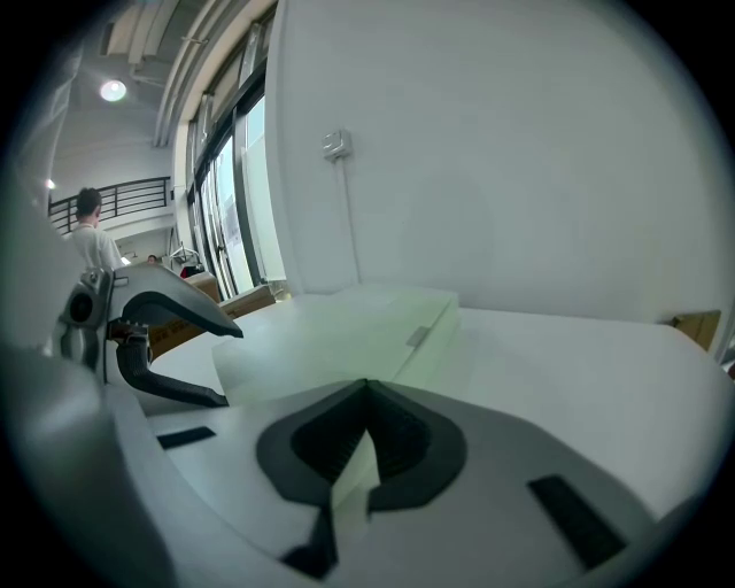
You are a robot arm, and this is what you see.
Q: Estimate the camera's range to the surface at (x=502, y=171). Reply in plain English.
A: About 28.7 centimetres.
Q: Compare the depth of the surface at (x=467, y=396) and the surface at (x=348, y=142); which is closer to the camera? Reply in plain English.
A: Pretty sure it's the surface at (x=467, y=396).
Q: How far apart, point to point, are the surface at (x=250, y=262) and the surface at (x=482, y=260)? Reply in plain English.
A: About 170.4 centimetres apart.
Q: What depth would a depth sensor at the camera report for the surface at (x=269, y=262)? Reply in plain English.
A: I'd estimate 136.6 centimetres.
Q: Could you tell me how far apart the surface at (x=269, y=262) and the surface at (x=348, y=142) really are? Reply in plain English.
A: About 125.6 centimetres.
